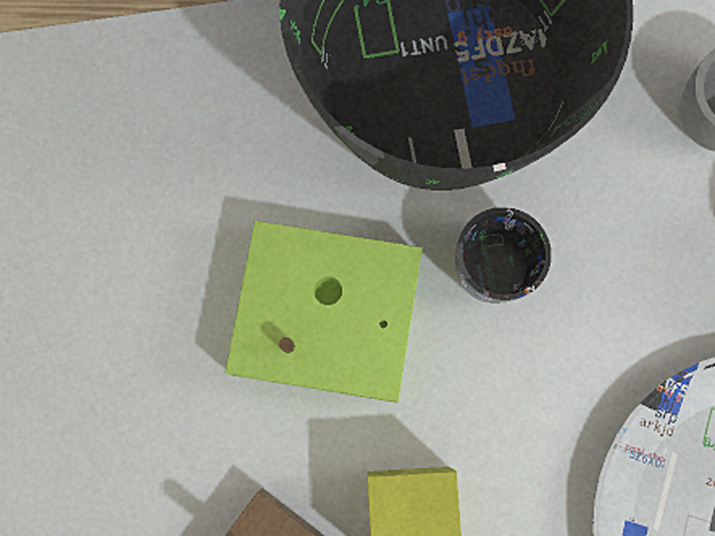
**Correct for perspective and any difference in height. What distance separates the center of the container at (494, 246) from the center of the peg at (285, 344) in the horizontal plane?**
Approximately 0.123 m.

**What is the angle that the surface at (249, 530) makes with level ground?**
Approximately 0 degrees.

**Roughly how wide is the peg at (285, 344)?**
Approximately 0.007 m.

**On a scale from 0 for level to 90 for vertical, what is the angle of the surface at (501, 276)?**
Approximately 0 degrees.

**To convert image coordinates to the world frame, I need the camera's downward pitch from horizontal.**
Approximately 80 degrees.

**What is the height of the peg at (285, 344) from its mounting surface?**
Approximately 0.014 m.

